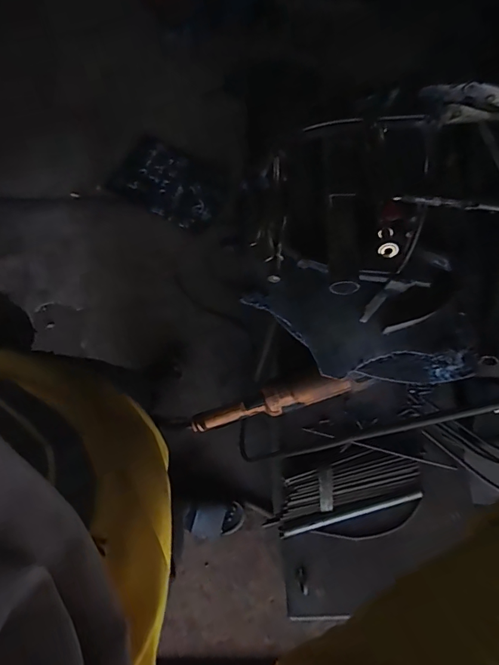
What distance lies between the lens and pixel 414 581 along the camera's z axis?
273mm

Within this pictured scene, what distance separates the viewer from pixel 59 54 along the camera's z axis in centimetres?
155.9

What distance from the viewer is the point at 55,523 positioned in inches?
7.99

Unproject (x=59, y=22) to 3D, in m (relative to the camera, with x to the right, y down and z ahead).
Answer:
(-0.652, -1.062, 1.498)

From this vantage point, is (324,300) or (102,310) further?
(102,310)

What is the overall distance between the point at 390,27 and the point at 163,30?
3.090 feet

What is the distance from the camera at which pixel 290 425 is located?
1.188 metres

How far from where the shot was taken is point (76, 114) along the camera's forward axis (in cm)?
161.4

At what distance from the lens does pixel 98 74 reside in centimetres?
160.2

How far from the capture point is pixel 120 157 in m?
1.642

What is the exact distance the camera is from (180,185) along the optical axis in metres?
1.514

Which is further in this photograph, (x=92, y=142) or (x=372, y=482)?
(x=92, y=142)

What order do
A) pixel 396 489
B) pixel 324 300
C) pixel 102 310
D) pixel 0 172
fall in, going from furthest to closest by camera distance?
1. pixel 0 172
2. pixel 102 310
3. pixel 396 489
4. pixel 324 300

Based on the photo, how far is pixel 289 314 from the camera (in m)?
0.497

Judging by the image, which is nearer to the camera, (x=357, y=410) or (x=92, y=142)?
(x=357, y=410)

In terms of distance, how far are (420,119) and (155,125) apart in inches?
56.88

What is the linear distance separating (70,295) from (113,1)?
1.039 metres

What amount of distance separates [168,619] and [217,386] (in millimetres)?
625

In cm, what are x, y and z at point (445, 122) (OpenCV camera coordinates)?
(20.6, -22.0, 45.9)

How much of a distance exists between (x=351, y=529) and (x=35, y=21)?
70.16 inches

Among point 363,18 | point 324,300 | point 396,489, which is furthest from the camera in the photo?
point 363,18

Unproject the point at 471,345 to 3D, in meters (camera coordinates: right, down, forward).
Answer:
(0.253, 0.015, 0.498)

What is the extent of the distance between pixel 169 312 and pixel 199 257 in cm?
20.1
